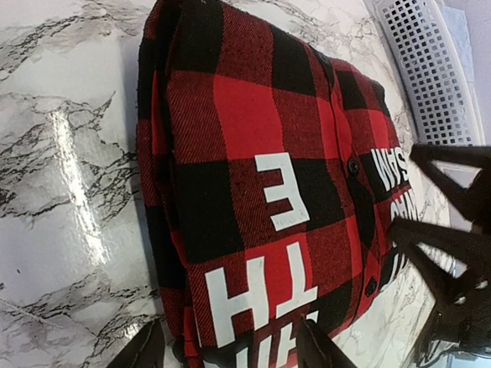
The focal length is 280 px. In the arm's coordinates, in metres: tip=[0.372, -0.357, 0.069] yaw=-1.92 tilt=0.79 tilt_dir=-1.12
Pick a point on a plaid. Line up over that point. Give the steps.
Plaid: pixel (234, 92)
Spot straight below the gripper: (205, 321)
Error right in the picture ≈ 0.015 m
Error up in the picture ≈ 0.099 m
Picture right, in the arm's axes = (cos(yaw), sin(yaw)) = (cos(-1.92), sin(-1.92)) = (-0.342, -0.940)
Picture up, in the arm's axes = (-sin(yaw), cos(yaw)) = (0.940, -0.342)
Move = error right * picture right + error up * picture up = 0.015 * (-0.342, -0.940) + 0.099 * (0.940, -0.342) = (0.088, -0.048) m
New position = tip + move = (0.372, -0.357) + (0.088, -0.048) = (0.460, -0.405) m
Distance to move = sqrt(0.088^2 + (-0.048)^2) = 0.100 m
Lined up before the move (within 0.02 m)? 0.100 >= 0.02, so no
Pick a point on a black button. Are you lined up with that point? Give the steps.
Black button: pixel (372, 285)
Spot straight below the gripper: (205, 321)
Error right in the picture ≈ 0.132 m
Error up in the picture ≈ -0.009 m, after correcting for the viewing angle (in raw pixels, the point is above the landing spot)
Picture right, in the arm's axes = (cos(yaw), sin(yaw)) = (cos(-1.92), sin(-1.92)) = (-0.342, -0.940)
Picture up, in the arm's axes = (-sin(yaw), cos(yaw)) = (0.940, -0.342)
Move = error right * picture right + error up * picture up = 0.132 * (-0.342, -0.940) + (-0.009) * (0.940, -0.342) = (-0.054, -0.121) m
New position = tip + move = (0.372, -0.357) + (-0.054, -0.121) = (0.318, -0.478) m
Distance to move = sqrt((-0.054)^2 + (-0.121)^2) = 0.133 m
Lined up (within 0.02 m)? 0.133 >= 0.02, so no
